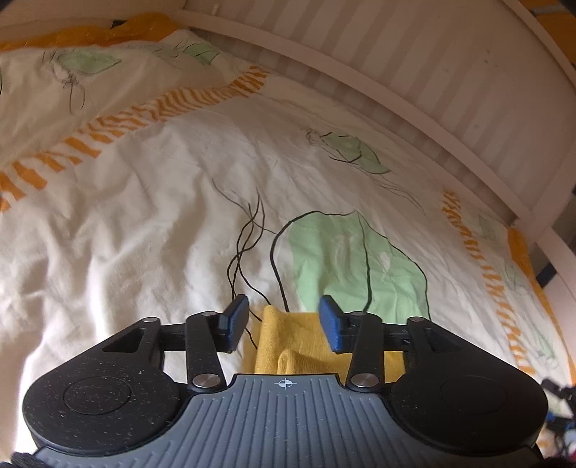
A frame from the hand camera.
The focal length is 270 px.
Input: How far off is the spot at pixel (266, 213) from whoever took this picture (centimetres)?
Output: It's about 35.5 cm away.
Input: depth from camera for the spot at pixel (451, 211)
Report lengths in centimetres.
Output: I'd say 84.8 cm.
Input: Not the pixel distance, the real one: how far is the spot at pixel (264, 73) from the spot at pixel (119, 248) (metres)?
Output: My estimate is 0.863 m.
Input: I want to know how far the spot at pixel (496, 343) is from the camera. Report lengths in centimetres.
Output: About 33.3 cm.
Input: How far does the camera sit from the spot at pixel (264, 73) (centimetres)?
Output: Maybe 82.2 cm.
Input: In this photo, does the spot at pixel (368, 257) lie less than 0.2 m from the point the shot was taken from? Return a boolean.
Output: False
